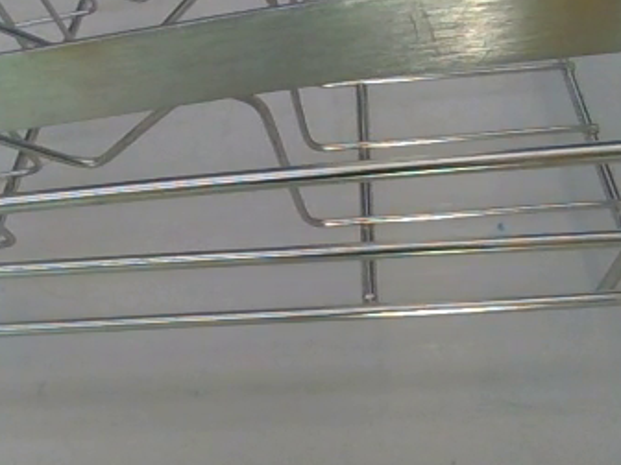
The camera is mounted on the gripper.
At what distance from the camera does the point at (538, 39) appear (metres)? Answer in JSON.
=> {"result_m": 0.13}
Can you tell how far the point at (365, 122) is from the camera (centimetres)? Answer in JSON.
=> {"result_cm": 26}
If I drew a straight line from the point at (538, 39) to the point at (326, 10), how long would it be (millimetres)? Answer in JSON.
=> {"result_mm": 36}
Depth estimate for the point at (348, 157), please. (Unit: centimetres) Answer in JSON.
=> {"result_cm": 24}
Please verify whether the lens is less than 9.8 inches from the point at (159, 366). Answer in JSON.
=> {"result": true}
